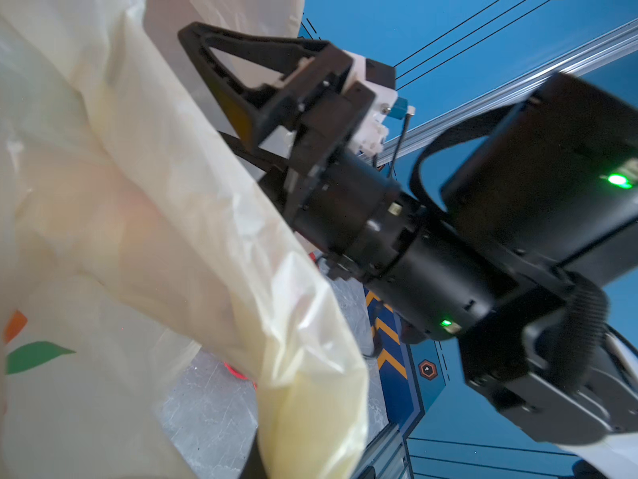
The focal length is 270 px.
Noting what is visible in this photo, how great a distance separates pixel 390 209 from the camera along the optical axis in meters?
0.13

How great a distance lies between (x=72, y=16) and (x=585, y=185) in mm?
154

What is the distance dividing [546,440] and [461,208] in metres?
0.11

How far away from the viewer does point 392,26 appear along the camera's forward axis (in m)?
0.54

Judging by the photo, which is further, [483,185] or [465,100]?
[465,100]

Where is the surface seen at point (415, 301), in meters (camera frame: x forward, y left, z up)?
(0.138, -0.046, -0.028)

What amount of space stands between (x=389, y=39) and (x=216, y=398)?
0.67 meters

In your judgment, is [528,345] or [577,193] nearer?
[577,193]

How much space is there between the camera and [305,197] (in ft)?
0.42

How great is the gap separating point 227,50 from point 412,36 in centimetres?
57.9

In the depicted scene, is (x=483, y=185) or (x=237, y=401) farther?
(x=237, y=401)

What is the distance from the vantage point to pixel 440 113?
0.81 m

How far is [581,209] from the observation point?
100 millimetres

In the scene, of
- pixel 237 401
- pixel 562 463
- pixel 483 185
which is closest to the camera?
pixel 483 185

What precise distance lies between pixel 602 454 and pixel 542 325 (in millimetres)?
71

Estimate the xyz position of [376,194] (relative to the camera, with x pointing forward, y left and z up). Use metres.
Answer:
(0.134, -0.027, 0.020)

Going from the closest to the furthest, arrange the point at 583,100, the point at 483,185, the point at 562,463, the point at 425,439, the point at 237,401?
the point at 583,100
the point at 483,185
the point at 237,401
the point at 562,463
the point at 425,439

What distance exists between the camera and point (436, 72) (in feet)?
2.19

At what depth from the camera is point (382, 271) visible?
138 millimetres

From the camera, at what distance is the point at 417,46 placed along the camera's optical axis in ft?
1.95

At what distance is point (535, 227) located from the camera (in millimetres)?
108

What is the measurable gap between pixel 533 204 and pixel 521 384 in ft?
0.24

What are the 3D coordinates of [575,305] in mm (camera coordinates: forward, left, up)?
(120, -100, -25)
